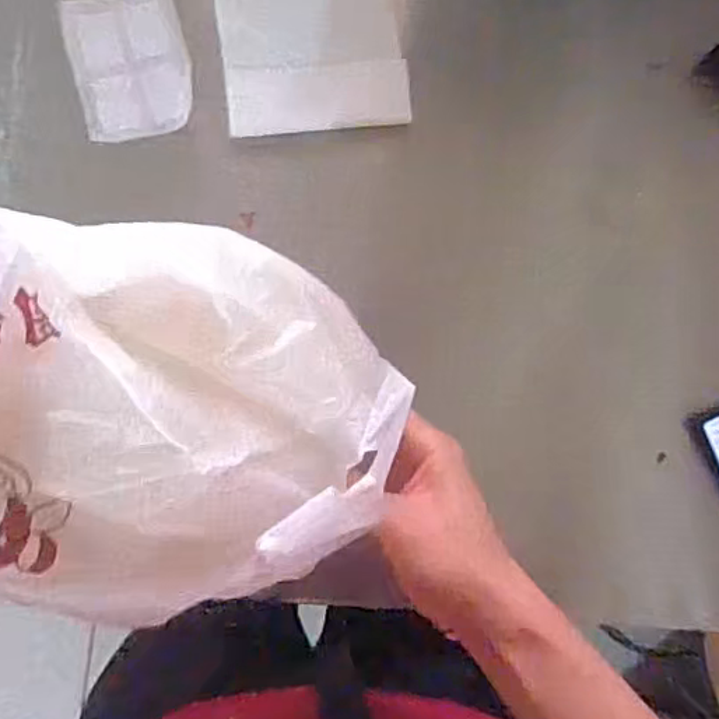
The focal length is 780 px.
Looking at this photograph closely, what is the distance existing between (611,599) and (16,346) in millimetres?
543

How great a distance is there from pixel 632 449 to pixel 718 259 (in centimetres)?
17.6

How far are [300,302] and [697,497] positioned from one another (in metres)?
0.431

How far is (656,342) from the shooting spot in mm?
642

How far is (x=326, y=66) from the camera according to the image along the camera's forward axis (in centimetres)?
62.2

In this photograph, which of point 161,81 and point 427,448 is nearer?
point 427,448

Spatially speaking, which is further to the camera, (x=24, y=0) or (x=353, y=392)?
(x=24, y=0)

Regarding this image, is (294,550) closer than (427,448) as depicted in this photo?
Yes

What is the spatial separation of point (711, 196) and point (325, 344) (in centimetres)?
41.2

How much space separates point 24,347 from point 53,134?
1.183 feet

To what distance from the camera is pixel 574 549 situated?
0.705m

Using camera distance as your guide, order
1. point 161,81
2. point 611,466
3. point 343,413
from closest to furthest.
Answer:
point 343,413 < point 161,81 < point 611,466

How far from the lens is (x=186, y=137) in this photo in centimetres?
61.8

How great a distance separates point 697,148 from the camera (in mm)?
635

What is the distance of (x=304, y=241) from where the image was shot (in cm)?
64.5

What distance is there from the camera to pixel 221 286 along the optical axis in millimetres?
361

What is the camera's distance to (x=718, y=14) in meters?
0.619

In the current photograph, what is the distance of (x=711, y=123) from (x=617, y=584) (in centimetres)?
40.2

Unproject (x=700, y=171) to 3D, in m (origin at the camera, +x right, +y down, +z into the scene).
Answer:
(0.289, -0.159, 0.633)

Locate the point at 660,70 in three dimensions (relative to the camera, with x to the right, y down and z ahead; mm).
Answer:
(264, -252, 645)

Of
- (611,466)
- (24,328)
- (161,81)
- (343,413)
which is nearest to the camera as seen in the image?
(24,328)

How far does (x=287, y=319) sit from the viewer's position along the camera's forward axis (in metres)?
0.379

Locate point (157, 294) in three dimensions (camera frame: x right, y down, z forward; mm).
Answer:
(-89, -30, 355)
